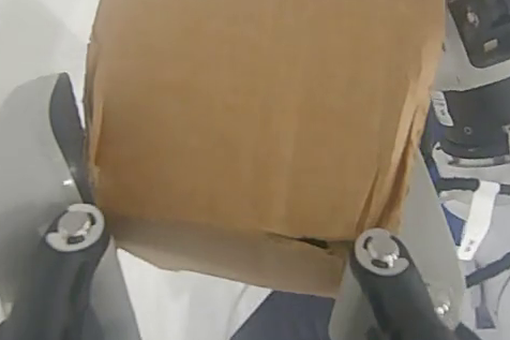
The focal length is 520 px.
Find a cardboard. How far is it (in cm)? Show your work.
Location: (260, 61)
Endpoints: (85, 92), (427, 106)
Size in pixels = √((427 − 85)² + (106 − 92)²) = 342 px
Real size ≈ 7.5 cm
Distance = focal length × real size / size in pixels = 520 × 7.5 / 342 = 11.4 cm
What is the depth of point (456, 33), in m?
0.233
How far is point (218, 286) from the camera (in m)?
0.391
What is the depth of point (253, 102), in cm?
11.2
